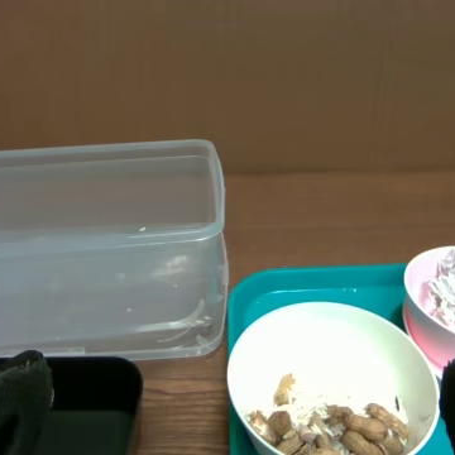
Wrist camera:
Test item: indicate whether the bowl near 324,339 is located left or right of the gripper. Right
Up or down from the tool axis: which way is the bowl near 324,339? Down
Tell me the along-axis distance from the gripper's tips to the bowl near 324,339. Approx. 155 mm
